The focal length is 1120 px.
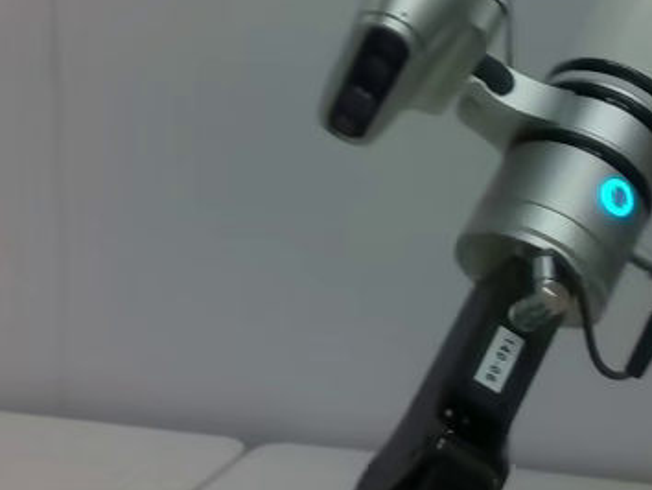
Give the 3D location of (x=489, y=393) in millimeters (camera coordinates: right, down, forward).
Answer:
(64, 58, 448)

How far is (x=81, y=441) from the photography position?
3.029 feet

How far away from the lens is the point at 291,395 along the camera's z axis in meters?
0.934

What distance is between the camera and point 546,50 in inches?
32.49

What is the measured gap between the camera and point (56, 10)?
95.1cm

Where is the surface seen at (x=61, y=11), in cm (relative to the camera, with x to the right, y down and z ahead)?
(-22.5, -19.9, 94.9)

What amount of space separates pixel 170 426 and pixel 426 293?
0.256 m

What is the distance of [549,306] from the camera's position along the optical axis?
0.459 meters

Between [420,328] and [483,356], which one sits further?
[420,328]

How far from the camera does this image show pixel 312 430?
93.1 cm

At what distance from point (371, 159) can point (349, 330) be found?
14.1cm

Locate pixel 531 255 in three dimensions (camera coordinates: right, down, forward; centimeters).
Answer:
(8.5, 0.4, 46.8)

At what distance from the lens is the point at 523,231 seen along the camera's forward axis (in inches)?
18.52

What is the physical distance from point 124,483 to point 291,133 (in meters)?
0.297

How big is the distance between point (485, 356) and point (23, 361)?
65.0 centimetres

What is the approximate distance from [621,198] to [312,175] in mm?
440

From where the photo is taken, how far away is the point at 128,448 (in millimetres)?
908

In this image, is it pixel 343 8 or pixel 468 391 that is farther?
pixel 343 8

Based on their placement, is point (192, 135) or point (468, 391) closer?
point (468, 391)

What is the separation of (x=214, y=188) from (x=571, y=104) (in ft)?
1.540

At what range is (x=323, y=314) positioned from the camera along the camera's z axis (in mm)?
915
